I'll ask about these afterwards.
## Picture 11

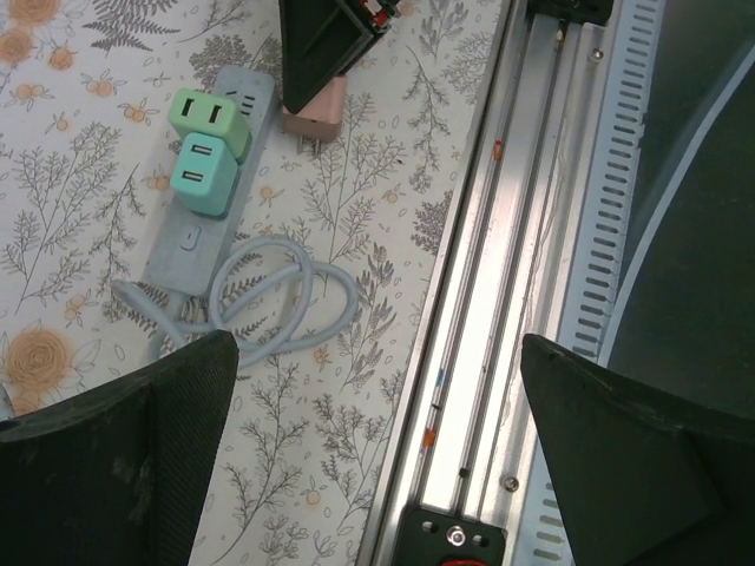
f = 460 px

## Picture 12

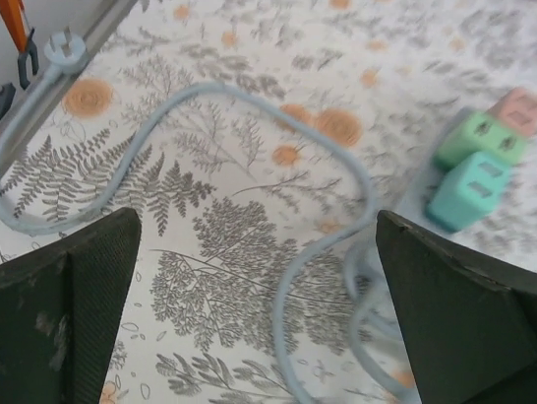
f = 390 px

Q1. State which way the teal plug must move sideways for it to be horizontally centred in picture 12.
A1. left

